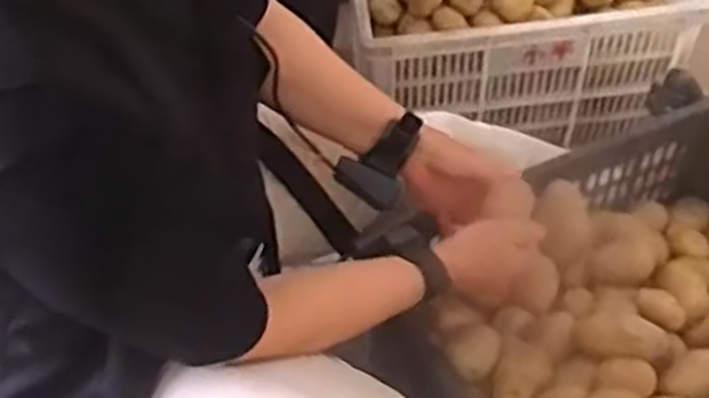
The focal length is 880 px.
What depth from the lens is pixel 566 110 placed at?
4.238 feet

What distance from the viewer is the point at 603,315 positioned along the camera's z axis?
2.848 feet

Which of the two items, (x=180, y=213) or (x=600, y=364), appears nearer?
(x=180, y=213)

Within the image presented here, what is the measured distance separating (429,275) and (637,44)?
1.927ft

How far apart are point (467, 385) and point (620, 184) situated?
350 millimetres

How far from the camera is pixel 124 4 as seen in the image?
611 mm

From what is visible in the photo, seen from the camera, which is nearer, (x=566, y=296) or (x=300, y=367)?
(x=300, y=367)

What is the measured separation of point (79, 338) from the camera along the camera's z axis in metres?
0.69

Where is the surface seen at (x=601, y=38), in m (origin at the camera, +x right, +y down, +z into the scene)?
(0.333, -0.215, 1.215)

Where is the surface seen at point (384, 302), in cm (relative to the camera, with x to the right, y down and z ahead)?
(2.6, 9.2, 76.6)

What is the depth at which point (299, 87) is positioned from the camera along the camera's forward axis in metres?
0.86

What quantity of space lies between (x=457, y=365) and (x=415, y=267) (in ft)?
0.43

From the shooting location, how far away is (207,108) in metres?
0.73

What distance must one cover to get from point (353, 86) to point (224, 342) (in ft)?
0.93

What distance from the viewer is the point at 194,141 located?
0.71m

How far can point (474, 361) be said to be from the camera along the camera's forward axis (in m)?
0.85

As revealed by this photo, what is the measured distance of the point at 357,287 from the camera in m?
0.74

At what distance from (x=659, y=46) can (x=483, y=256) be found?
0.54 meters

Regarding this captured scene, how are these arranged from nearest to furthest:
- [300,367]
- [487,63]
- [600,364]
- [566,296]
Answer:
[300,367] → [600,364] → [566,296] → [487,63]

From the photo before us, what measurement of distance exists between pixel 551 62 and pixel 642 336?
502 millimetres

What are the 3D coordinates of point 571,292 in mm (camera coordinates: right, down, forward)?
(227, 99, 924)

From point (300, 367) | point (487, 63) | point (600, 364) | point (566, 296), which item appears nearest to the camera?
point (300, 367)

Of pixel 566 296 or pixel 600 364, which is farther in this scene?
pixel 566 296
